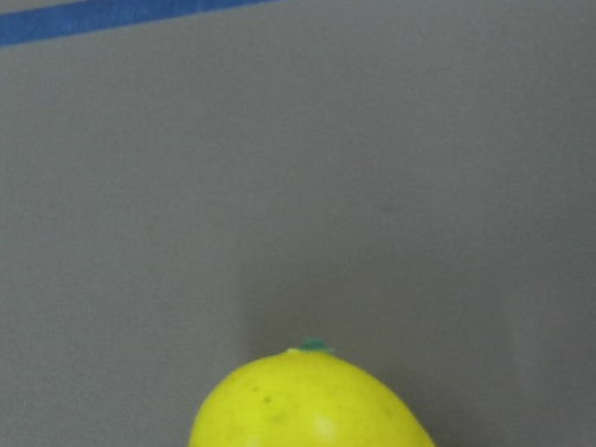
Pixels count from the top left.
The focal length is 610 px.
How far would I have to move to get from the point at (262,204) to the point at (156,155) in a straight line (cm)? Roughly 3.5 cm.
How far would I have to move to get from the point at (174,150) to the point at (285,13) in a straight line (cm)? Roughly 5.3 cm.
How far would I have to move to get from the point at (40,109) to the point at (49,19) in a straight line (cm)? Roughly 2.8 cm.
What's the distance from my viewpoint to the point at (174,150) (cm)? Roughly 18.2 cm.
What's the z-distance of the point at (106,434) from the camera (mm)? Roughly 176 mm.
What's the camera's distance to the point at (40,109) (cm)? Roughly 18.3 cm.
